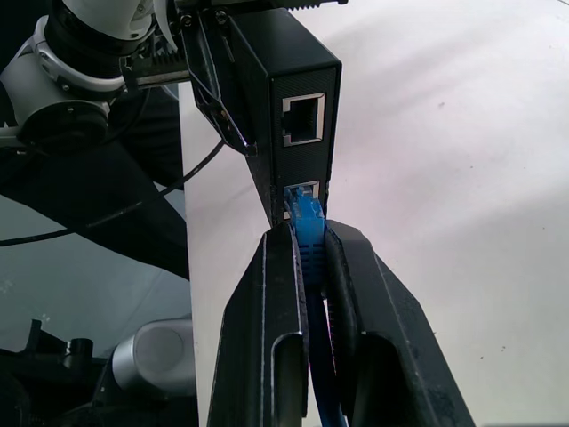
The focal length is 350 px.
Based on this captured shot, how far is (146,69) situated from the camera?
169 mm

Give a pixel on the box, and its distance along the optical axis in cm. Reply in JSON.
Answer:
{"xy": [284, 80], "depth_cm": 8.4}

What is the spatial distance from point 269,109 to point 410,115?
227mm

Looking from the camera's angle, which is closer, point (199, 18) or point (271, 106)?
point (271, 106)

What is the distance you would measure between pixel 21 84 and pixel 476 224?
308 millimetres

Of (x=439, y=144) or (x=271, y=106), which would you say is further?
(x=439, y=144)

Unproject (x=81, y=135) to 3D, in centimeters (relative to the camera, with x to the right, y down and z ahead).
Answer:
(-14.8, -5.8, 25.9)

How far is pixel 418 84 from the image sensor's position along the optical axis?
0.294 meters

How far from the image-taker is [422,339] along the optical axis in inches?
2.37

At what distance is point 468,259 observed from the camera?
0.669 ft

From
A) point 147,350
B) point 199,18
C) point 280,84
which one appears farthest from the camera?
point 147,350

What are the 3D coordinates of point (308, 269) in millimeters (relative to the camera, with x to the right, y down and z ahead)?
(7, 14, 87)

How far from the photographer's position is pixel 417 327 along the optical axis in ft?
0.202

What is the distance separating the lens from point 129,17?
0.202 m

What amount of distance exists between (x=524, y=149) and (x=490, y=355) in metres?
0.136

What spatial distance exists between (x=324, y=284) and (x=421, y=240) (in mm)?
156

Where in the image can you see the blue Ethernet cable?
(308, 233)

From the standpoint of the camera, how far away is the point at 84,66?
0.225 metres

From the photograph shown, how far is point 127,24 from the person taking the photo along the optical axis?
0.679 ft
